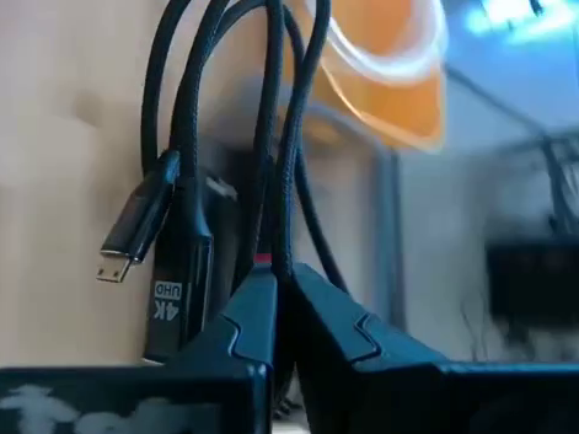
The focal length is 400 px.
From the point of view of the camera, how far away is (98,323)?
0.221 meters

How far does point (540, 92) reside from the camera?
331.3cm

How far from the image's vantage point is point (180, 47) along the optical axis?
0.282 metres

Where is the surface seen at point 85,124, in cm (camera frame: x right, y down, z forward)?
(-12.3, -5.6, 23.0)

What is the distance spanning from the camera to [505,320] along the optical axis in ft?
7.584

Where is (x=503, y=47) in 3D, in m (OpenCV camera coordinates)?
(1.486, -1.188, 2.939)

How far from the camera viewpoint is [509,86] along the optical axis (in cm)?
293.7

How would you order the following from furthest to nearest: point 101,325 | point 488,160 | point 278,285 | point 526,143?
point 526,143
point 488,160
point 101,325
point 278,285

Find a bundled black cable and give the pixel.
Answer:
(264, 135)

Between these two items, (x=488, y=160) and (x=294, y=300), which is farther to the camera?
(x=488, y=160)

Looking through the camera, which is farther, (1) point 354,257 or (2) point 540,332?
(2) point 540,332

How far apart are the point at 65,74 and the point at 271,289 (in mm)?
214

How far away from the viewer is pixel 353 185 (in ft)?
1.289

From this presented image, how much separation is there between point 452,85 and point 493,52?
2.228ft

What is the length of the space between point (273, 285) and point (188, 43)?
0.253 m

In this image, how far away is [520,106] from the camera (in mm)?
3012

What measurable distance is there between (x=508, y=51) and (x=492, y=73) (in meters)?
0.396

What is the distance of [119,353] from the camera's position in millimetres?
227
